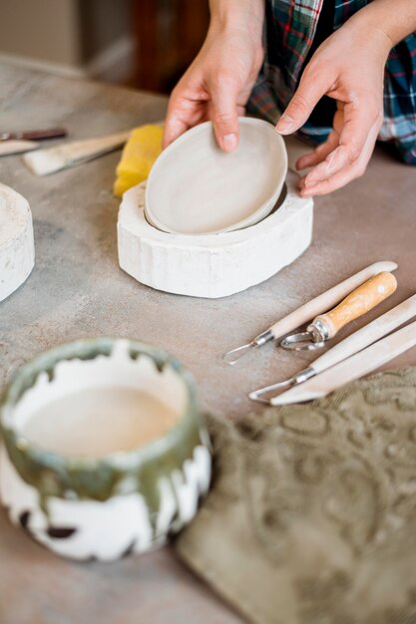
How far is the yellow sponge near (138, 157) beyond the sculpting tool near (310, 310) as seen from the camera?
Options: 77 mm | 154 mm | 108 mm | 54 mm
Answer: 154 mm
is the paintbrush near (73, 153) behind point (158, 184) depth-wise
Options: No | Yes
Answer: Yes
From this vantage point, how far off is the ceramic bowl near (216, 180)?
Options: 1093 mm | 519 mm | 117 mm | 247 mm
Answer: 1093 mm
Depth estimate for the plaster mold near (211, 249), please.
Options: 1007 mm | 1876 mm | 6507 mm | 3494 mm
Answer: 1007 mm
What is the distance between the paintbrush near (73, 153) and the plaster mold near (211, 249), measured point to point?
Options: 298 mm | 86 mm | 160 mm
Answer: 298 mm
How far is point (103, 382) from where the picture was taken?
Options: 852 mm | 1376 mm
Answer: 852 mm
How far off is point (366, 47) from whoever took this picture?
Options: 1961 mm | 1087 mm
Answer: 1087 mm
